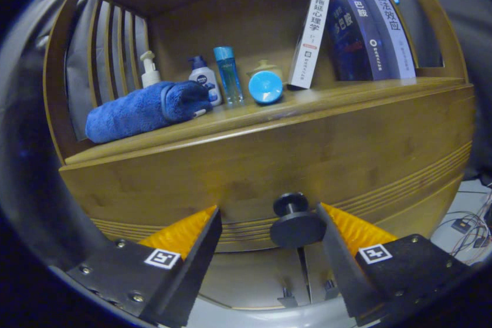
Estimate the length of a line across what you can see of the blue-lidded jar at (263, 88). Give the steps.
Real size ≈ 3.2 cm
Edges: (250, 94), (282, 80)
Apparent size = √((282 − 250)² + (94 − 80)²) = 35 px
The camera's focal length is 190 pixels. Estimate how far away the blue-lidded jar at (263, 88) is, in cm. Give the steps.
Distance from the camera = focal length × real size / apparent size = 190 × 3.2 / 35 = 17.4 cm
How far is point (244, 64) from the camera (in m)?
0.456
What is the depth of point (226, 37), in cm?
43.1
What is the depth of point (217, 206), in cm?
14.9
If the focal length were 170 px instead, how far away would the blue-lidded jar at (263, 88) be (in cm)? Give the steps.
Distance from the camera = focal length × real size / apparent size = 170 × 3.2 / 35 = 15.5 cm
